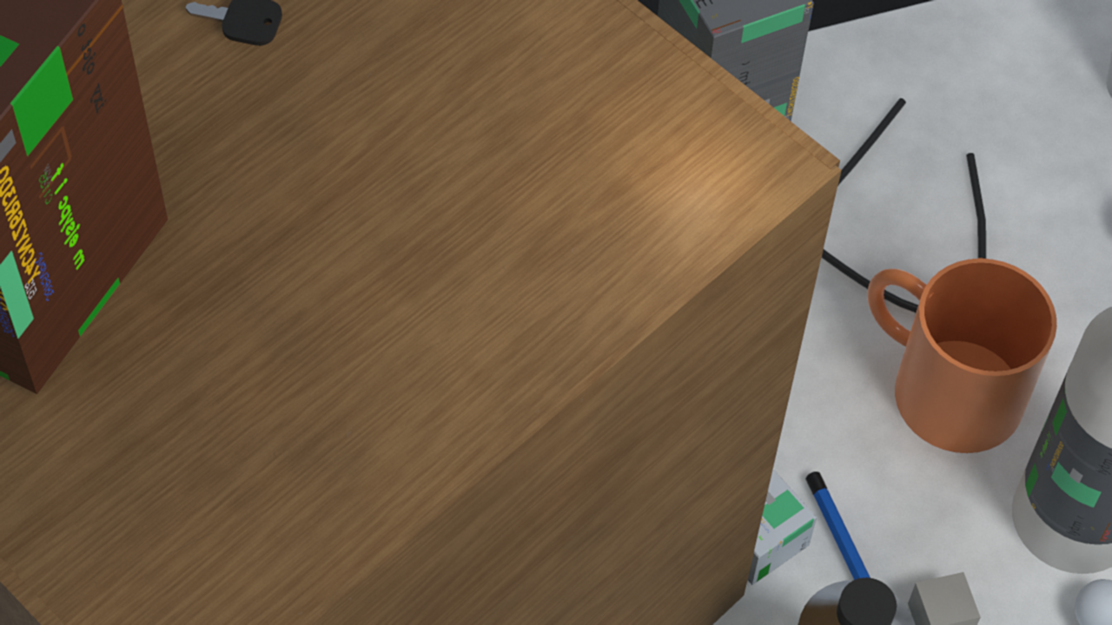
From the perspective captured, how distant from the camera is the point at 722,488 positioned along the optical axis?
3.833 feet

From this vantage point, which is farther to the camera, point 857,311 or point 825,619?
point 857,311

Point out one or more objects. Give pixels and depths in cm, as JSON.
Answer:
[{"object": "key", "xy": [243, 19], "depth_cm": 101.3}]

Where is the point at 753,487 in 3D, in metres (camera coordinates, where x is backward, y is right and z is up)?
(-1.212, 0.104, -0.092)

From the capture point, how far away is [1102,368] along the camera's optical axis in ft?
3.97

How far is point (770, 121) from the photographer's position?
0.99 m

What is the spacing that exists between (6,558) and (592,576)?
12.53 inches

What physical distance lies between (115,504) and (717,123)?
1.000 feet

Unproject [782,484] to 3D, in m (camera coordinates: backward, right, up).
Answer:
(-1.349, 0.133, -0.101)

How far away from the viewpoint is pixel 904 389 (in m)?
1.40

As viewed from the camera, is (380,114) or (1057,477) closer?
(380,114)

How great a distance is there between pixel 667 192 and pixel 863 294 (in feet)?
1.69

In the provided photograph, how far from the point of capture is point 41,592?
87.1 centimetres

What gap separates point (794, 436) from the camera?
55.53 inches

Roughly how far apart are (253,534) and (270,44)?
23.9 cm

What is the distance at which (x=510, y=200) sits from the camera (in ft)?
3.18

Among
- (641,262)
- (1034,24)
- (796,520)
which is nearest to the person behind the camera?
(641,262)

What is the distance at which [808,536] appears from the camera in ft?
4.45
